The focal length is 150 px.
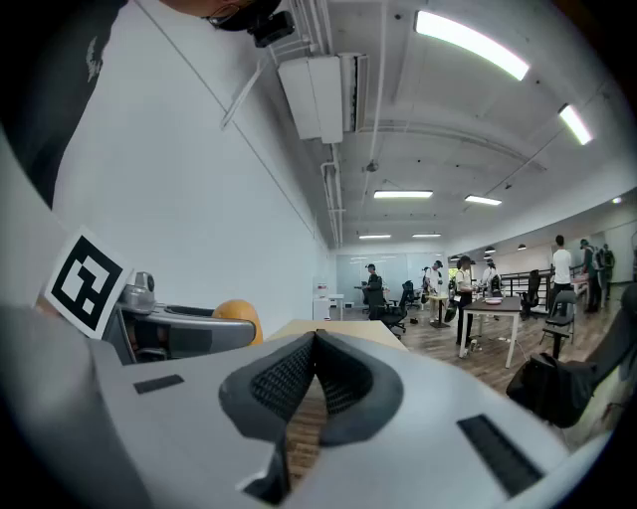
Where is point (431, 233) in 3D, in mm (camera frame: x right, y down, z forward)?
(4257, -904, 4819)

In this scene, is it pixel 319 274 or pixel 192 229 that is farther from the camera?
pixel 319 274

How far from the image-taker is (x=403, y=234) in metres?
4.99

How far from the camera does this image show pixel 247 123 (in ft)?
2.52

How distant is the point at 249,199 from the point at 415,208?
5.28 meters

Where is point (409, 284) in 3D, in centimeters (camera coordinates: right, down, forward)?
(210.3, 63.5, 310.9)

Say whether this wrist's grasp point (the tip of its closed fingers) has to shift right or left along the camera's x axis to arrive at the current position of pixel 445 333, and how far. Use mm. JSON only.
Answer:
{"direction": "right", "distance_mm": 2558}

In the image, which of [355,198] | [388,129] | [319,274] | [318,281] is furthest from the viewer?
[355,198]

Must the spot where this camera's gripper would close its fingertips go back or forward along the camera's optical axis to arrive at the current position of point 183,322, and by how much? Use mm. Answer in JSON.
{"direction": "back", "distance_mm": 19}

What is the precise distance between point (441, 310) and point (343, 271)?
317.6cm

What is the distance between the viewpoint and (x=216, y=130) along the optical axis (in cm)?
53.9

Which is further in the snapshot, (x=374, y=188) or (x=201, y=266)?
(x=374, y=188)

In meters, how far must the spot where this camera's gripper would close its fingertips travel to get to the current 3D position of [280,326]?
1.37

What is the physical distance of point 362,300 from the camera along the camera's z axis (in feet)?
16.10

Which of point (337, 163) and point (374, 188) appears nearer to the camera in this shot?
point (337, 163)

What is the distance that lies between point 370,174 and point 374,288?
2536 millimetres

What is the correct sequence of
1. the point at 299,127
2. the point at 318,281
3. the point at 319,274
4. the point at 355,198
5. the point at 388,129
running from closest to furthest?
the point at 299,127 < the point at 388,129 < the point at 318,281 < the point at 319,274 < the point at 355,198

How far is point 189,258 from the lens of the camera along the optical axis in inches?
19.17

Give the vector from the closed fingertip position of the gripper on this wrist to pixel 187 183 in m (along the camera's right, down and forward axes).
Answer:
(-0.512, -0.348, 0.346)

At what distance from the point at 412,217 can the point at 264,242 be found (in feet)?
18.61

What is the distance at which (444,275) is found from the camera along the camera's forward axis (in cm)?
442.7

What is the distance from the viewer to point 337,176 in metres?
2.02

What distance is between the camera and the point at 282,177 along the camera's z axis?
141.2cm

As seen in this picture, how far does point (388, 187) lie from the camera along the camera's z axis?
11.427 ft

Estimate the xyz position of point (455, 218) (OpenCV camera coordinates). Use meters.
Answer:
(5.440, -1.546, 4.626)

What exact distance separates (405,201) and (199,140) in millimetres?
4986

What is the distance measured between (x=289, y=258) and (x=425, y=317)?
4.19 m
